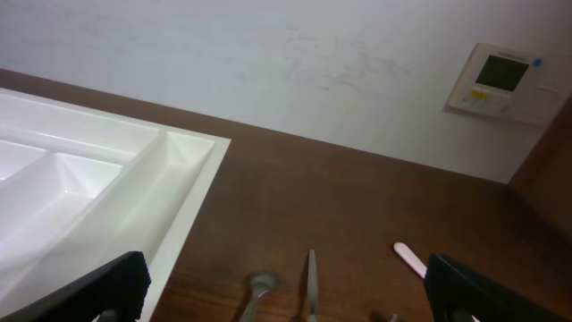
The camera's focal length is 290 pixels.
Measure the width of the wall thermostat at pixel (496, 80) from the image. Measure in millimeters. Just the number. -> 130
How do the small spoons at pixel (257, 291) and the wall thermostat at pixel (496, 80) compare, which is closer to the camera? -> small spoons
